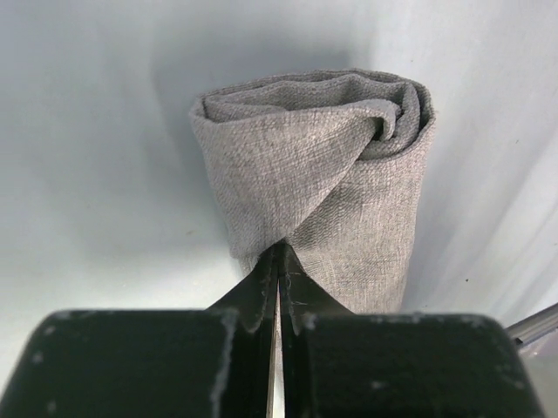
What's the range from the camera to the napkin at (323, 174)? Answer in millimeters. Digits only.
101
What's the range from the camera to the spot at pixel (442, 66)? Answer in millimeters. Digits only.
140
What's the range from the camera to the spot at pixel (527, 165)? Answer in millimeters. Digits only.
224
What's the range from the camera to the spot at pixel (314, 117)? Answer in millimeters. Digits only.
90
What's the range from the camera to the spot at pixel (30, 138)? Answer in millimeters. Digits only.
85
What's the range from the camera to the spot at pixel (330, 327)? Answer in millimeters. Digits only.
32
